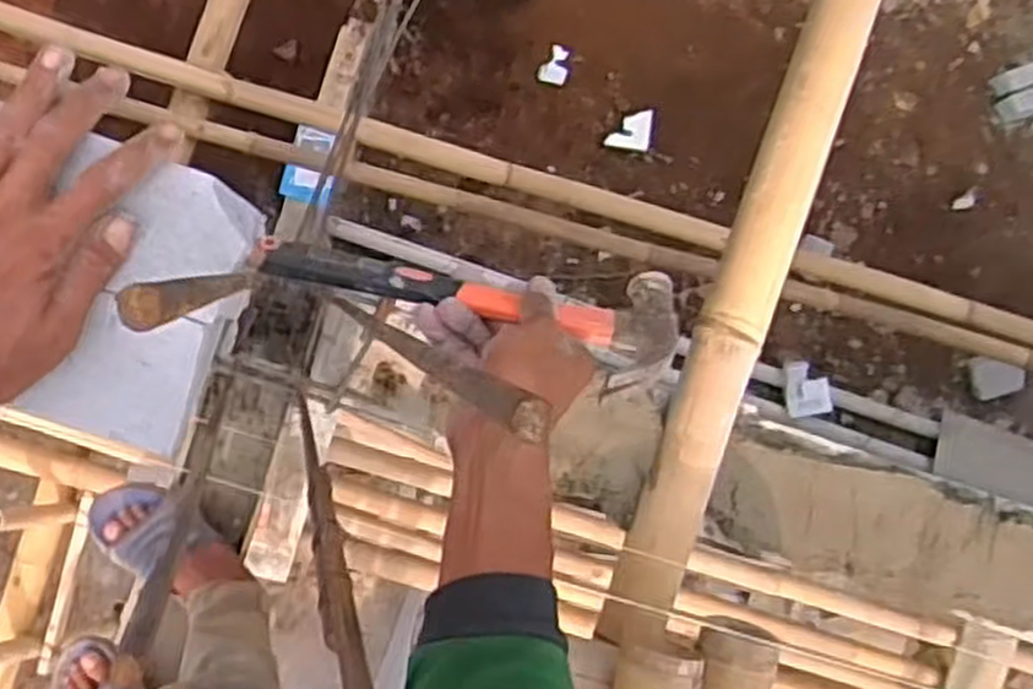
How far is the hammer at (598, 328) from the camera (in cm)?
62.4
